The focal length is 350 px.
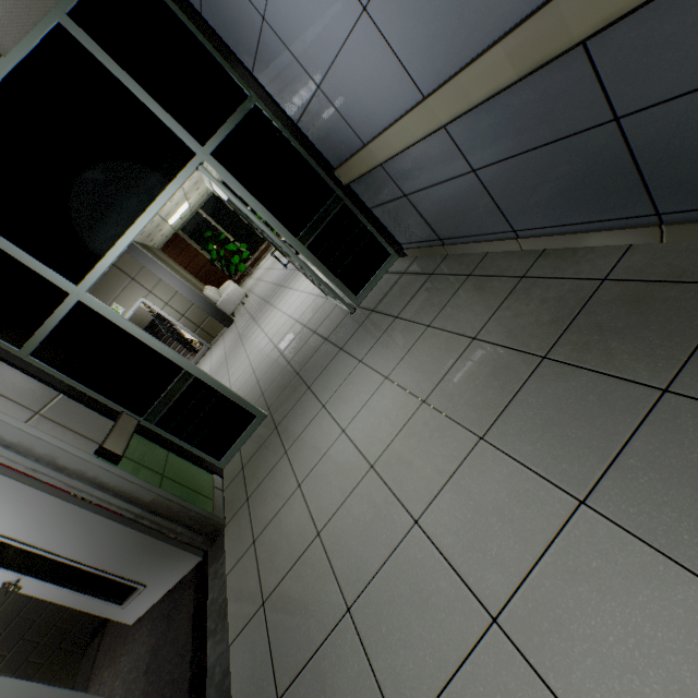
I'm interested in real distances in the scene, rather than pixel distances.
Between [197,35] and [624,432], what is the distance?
3969 millimetres

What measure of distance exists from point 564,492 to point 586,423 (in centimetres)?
29

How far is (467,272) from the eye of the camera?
2.69m

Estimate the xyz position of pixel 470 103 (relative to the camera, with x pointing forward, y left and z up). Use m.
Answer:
(1.66, -0.58, 1.17)

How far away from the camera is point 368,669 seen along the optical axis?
1.38 meters

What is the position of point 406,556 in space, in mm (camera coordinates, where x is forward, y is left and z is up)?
(1563, -257, -931)

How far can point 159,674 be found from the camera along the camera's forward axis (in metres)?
2.30

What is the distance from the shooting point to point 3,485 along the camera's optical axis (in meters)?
2.25

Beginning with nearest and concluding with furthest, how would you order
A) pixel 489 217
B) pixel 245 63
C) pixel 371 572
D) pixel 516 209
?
1. pixel 371 572
2. pixel 516 209
3. pixel 489 217
4. pixel 245 63

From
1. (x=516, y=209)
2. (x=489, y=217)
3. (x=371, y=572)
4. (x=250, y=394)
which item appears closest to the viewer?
(x=371, y=572)

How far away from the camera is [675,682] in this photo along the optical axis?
846 mm

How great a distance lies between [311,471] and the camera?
2.52 m

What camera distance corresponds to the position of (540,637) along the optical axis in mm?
1072

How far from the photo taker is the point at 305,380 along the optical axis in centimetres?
363

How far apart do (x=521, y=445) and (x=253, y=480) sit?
2350 mm

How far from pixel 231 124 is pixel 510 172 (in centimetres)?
246

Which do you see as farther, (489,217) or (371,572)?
(489,217)

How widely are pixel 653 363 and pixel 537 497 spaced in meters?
0.68

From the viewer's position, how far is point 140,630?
9.33ft

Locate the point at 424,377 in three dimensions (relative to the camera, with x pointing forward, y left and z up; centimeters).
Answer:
(226, -49, -19)

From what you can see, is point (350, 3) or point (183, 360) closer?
point (350, 3)

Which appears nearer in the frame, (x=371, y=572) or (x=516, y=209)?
(x=371, y=572)

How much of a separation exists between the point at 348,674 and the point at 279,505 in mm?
1236
